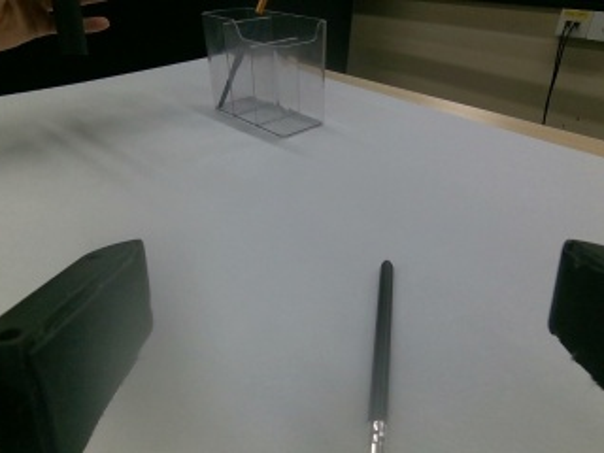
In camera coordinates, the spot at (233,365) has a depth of 191 mm.
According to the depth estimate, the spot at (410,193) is 315 mm from the camera.
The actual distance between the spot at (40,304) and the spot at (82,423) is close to 19 mm.
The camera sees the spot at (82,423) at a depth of 63 mm.
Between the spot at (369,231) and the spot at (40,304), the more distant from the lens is the spot at (369,231).
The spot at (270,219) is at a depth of 289 mm.
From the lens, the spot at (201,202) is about 309 mm away.
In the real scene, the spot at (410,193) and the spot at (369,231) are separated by 62 mm, point to point.
